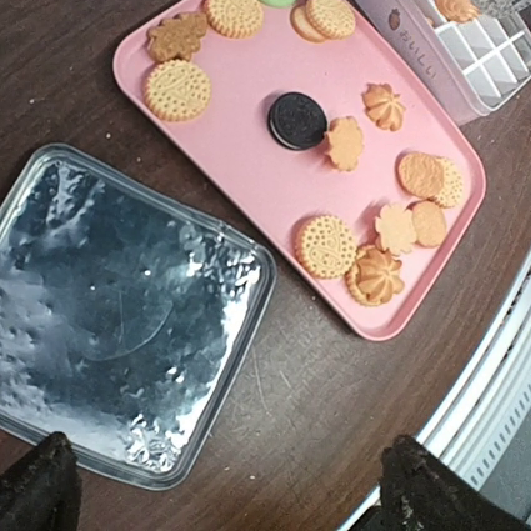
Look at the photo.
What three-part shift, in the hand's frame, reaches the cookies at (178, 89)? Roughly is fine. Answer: 0.04 m to the left, 0.07 m up and 0.24 m forward.
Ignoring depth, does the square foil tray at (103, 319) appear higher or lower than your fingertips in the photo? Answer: Higher.
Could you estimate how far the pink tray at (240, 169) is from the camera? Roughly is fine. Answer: Approximately 0.30 m.
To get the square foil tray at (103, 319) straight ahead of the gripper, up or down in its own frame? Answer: Down.
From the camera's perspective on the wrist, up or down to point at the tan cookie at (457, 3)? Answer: Up.
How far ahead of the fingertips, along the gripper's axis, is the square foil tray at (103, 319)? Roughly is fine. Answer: Approximately 0.16 m.
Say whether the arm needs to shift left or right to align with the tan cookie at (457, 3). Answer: Right.
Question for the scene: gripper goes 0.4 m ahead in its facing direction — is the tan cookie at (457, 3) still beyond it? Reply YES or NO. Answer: NO.
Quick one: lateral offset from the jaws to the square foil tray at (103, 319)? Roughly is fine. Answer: 0.08 m to the left.
